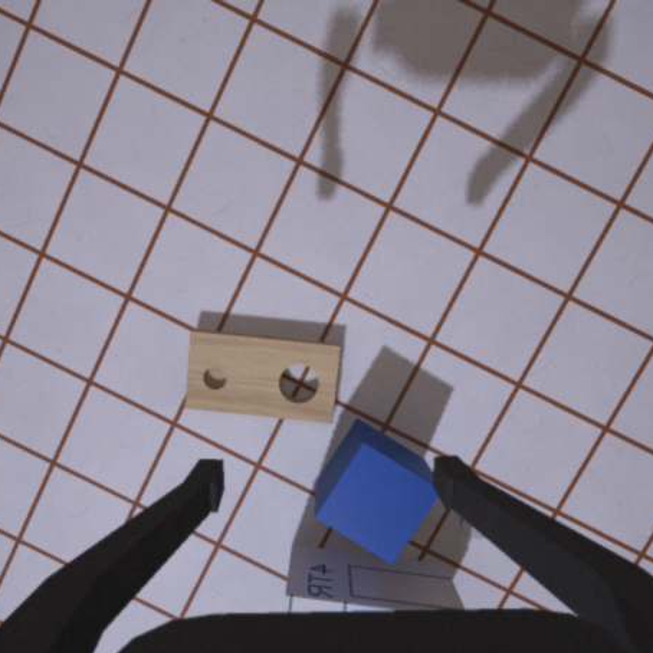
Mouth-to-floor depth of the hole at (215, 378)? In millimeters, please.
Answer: 5 mm
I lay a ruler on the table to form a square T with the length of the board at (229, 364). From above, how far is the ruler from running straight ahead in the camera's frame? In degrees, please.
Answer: 6°
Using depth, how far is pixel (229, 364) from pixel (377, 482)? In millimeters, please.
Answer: 102 mm
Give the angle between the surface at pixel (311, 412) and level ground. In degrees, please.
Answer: 0°
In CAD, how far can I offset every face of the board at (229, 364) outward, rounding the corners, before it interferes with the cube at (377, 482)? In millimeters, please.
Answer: 12 mm
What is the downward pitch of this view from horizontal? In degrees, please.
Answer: 87°
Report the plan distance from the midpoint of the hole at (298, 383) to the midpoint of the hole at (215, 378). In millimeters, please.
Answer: 48 mm
